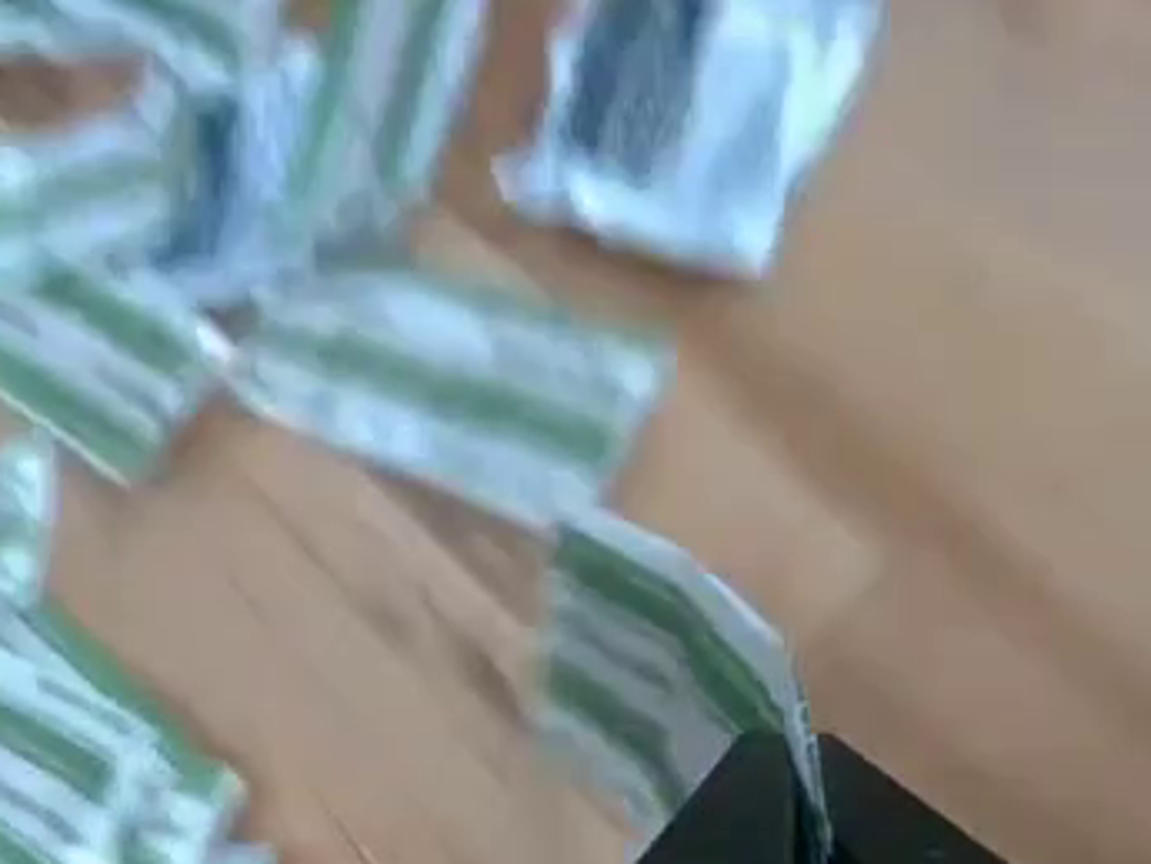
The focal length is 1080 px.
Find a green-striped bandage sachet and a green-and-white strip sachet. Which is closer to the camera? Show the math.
Green-striped bandage sachet: at (95, 351), depth ≈ 21.0 cm
Green-and-white strip sachet: at (488, 391), depth ≈ 17.9 cm
Compare the depths: 17.9 < 21.0
Closer to the camera: green-and-white strip sachet
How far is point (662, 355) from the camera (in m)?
0.170
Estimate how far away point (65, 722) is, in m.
0.195
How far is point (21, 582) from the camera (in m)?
0.206
